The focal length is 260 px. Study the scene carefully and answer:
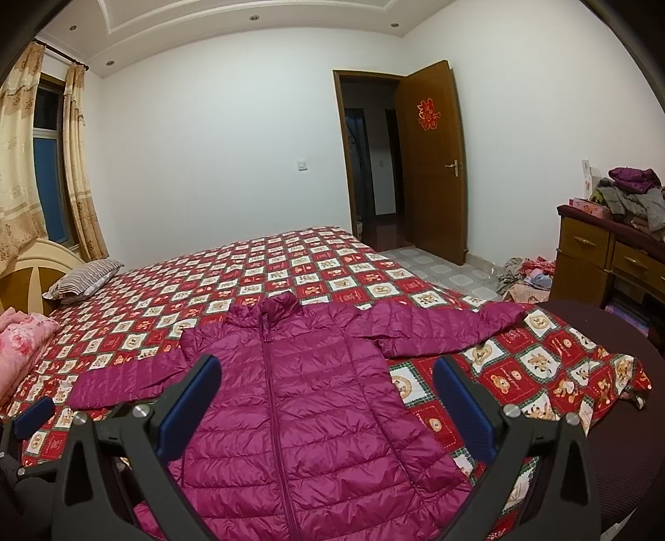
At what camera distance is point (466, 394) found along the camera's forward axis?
0.274ft

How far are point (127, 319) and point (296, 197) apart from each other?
1870 mm

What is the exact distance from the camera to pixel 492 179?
1589 mm

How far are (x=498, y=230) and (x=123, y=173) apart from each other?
3.308m

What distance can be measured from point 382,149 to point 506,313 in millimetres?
4103

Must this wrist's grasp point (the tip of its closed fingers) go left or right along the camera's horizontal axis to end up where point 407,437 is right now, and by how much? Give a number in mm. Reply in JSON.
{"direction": "right", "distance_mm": 103}

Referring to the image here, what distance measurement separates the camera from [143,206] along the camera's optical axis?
5.968 ft

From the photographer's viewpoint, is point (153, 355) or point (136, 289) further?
point (136, 289)

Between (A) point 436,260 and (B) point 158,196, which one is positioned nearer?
(B) point 158,196

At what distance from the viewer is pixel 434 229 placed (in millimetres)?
2428

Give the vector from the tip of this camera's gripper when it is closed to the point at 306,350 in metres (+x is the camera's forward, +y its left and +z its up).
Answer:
(0.341, 0.037, -0.086)

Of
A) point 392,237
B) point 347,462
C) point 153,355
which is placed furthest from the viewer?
point 392,237

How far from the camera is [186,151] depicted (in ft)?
5.896

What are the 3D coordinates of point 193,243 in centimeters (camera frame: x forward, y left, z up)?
(209.5, 120.5, 37.9)

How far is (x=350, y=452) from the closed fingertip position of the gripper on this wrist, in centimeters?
22.4

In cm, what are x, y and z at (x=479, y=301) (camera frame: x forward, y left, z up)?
(61.7, -42.3, -4.5)

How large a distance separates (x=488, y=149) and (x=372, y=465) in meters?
2.189

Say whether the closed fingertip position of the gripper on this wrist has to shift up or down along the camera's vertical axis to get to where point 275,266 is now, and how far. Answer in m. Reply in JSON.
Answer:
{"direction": "up", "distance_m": 0.110}

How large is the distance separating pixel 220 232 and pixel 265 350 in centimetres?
195.3

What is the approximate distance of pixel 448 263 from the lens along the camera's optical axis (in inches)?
90.21

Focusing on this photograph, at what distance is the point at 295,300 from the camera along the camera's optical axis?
24.47 inches

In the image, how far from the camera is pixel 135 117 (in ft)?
4.864

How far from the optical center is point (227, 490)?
0.725ft

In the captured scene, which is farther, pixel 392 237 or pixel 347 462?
pixel 392 237

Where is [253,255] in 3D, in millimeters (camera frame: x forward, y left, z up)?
(1195, 346, 144)

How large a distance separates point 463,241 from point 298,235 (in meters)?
1.587

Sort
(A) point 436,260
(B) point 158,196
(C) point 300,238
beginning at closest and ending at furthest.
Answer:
(C) point 300,238 < (B) point 158,196 < (A) point 436,260
